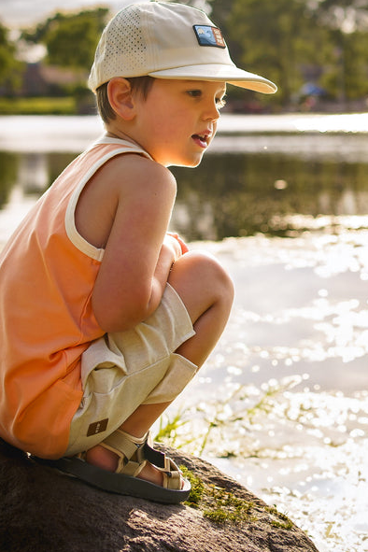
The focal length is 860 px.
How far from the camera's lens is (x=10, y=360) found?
7.04 ft

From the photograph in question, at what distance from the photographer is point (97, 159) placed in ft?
7.19

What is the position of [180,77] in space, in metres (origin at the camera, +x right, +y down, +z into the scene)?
(-0.01, -0.51, 2.16)

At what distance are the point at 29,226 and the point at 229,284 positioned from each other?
564 millimetres

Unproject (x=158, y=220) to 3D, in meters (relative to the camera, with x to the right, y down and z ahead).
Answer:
(-0.06, -0.14, 2.14)

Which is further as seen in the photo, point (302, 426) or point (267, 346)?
point (267, 346)

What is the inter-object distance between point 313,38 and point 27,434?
79921 mm

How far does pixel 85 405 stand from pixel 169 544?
1.33ft

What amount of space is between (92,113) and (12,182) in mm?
48673

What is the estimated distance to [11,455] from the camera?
236 centimetres

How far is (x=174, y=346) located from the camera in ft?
7.49

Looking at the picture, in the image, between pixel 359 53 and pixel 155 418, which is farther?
pixel 359 53

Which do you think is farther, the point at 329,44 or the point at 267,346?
the point at 329,44

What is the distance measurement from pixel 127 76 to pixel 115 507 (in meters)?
1.12

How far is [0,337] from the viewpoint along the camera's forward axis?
220 centimetres

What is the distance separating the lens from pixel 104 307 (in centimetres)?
212

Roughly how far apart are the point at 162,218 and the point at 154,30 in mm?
498

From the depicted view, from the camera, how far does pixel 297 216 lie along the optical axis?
1004 centimetres

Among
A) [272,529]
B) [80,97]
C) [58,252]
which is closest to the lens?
[58,252]

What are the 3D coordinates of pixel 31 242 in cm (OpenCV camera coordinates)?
(-39, -9, 220)

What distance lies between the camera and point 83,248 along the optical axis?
2.12m

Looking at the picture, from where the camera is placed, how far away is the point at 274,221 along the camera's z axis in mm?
9538

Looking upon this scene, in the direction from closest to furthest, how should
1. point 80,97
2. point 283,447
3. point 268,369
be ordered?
1. point 283,447
2. point 268,369
3. point 80,97
